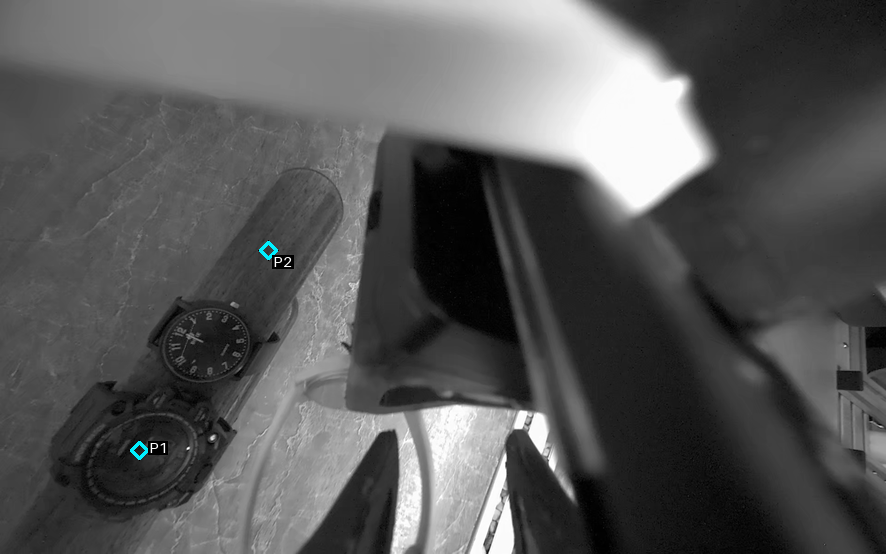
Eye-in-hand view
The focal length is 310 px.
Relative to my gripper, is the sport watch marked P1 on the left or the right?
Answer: left
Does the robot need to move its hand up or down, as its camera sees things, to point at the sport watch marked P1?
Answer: down
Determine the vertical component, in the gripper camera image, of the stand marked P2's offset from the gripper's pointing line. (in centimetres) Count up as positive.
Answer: 1.2
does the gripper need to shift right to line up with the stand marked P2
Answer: Nope.
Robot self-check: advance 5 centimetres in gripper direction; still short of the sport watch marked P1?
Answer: Nope.
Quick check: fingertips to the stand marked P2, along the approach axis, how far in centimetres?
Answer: 11.8
